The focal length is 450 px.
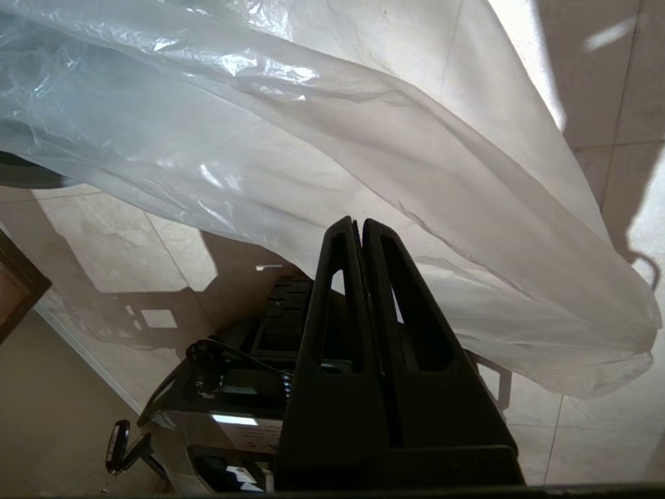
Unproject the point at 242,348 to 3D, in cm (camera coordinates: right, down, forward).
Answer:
(-12.7, 14.0, 63.3)

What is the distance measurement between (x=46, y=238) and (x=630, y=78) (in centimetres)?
84.7

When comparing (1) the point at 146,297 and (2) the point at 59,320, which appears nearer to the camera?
(1) the point at 146,297

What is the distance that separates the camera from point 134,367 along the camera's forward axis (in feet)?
3.319

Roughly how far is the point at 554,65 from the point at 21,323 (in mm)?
969

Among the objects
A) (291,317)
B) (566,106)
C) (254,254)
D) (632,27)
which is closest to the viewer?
(632,27)

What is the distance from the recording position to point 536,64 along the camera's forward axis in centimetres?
42.7

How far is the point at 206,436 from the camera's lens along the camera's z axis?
0.554 m

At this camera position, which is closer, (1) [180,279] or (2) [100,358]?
(1) [180,279]

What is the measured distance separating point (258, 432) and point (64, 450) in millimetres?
672

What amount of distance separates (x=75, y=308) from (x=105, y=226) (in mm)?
287

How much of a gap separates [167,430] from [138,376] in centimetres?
53.1

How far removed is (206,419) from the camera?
1.704 ft

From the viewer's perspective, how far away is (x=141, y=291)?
804mm

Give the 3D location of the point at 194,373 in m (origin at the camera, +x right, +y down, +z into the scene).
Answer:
(-0.166, 0.149, 0.538)

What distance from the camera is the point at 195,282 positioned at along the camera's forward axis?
2.483 ft

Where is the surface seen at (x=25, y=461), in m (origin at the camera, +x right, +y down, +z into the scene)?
(-0.586, 0.405, 0.846)

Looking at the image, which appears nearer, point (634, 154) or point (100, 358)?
point (634, 154)

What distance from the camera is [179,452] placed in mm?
613

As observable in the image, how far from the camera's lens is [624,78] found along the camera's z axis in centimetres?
42.2

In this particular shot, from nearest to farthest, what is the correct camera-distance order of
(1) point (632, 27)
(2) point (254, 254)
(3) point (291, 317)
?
(1) point (632, 27) → (3) point (291, 317) → (2) point (254, 254)

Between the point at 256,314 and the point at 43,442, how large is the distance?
53.0 centimetres

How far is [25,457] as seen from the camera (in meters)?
0.846
